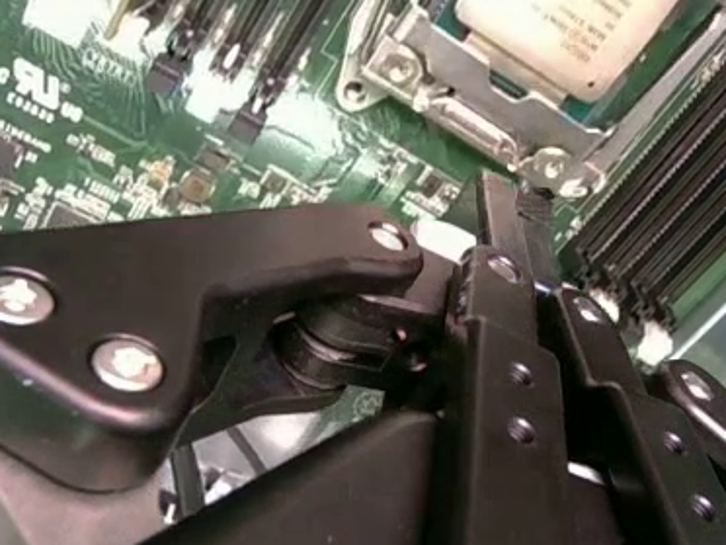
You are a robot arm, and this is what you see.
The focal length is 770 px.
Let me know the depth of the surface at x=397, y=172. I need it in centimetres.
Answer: 20.2 cm, roughly.
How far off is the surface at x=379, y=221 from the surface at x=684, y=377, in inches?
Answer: approx 2.1 in
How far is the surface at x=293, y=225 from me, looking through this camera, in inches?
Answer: It's roughly 4.2 in from the lens.
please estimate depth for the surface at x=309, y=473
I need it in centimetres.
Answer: 7.5 cm.
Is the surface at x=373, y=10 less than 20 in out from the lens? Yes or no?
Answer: Yes
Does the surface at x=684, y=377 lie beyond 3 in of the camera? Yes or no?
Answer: Yes
